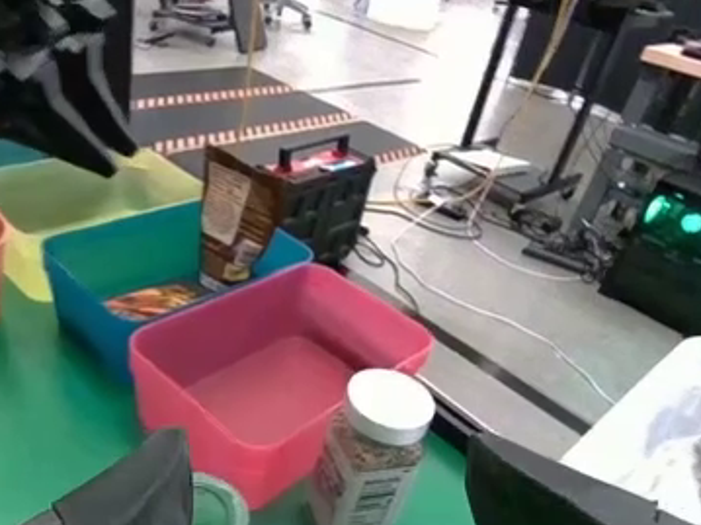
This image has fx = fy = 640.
The white-lidded jar at (360, 483): how far in front of the fingers, along the direction the hand points? (Unit: mm) Format: JSON
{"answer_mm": 191}
how do i move the hand so it points straight at the white-lidded jar at (360, 483), left/right and up/down
(Unit: mm) Format: JSON Use signs: + is right and up.
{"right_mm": 32, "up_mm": -128}
